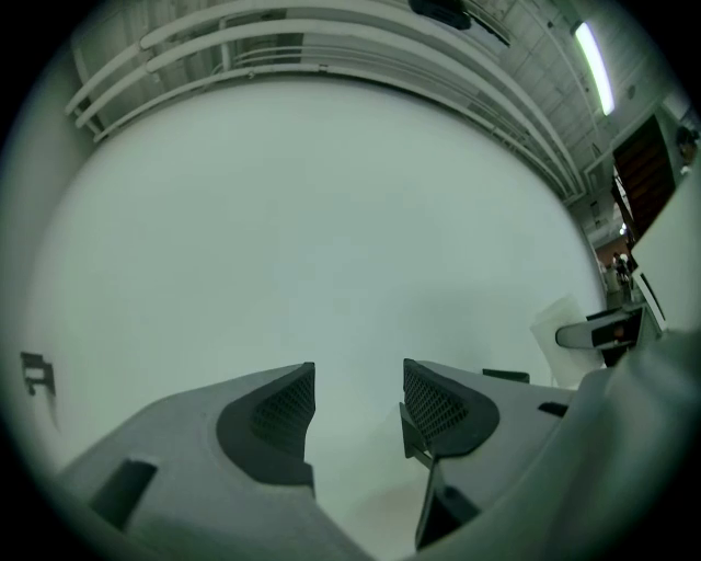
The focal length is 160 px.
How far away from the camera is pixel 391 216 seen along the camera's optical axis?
27.6cm

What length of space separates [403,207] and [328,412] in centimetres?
34.5

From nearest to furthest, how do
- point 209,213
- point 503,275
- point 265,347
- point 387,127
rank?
1. point 265,347
2. point 209,213
3. point 503,275
4. point 387,127

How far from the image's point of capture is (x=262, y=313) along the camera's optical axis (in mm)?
193

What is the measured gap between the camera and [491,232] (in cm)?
32.7

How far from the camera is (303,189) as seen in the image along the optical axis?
0.265 meters

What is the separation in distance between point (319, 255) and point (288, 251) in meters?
0.045

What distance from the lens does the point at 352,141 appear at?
13.66 inches

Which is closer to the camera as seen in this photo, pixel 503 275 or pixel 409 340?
pixel 409 340

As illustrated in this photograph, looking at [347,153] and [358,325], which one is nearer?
[358,325]

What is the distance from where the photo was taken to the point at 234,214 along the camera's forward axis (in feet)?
0.750

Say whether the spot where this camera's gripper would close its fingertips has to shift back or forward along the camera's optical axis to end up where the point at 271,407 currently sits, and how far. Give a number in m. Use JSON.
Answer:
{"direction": "back", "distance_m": 0.062}

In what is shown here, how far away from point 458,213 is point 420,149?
0.256 meters

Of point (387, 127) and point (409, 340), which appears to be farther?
point (387, 127)

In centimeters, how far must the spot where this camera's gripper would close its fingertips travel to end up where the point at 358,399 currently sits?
11.8

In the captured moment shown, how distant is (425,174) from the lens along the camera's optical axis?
1.140ft

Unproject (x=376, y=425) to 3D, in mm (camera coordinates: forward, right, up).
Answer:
(173, 30, -189)

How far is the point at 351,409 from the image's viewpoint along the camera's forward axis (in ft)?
0.573

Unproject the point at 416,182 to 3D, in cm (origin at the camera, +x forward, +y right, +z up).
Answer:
(32.7, 14.2, 22.0)

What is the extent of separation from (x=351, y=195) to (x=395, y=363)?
27.9cm

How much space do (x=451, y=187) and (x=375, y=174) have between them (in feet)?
0.687

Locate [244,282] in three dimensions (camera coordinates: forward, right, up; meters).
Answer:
(0.201, -0.147, -0.002)

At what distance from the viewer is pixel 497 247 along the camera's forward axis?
1.039 feet

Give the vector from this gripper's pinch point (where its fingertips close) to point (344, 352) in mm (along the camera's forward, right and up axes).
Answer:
(86, -19, -36)

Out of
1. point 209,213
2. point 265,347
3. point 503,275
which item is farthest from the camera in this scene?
point 503,275

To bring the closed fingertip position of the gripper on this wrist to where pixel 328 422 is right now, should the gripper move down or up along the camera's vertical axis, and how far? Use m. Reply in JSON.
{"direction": "down", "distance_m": 0.121}

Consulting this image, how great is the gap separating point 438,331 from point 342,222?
0.224 m
